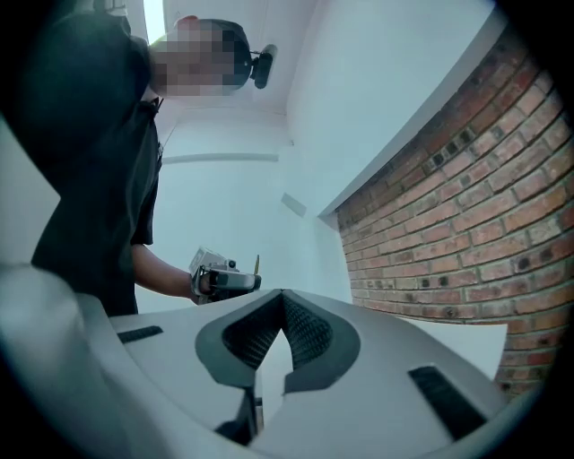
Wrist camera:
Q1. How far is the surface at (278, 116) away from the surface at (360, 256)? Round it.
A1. I'd say 1.94 metres.

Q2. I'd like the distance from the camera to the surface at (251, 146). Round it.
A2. Approximately 1.28 metres.

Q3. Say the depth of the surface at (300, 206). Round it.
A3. I'd say 1.04 metres.

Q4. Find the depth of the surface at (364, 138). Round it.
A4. 0.48 metres, roughly.

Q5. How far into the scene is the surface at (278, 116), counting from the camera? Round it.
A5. Estimated at 1.56 metres.

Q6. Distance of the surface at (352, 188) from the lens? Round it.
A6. It's 0.68 metres away.

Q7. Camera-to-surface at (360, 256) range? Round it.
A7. Close to 0.75 metres.

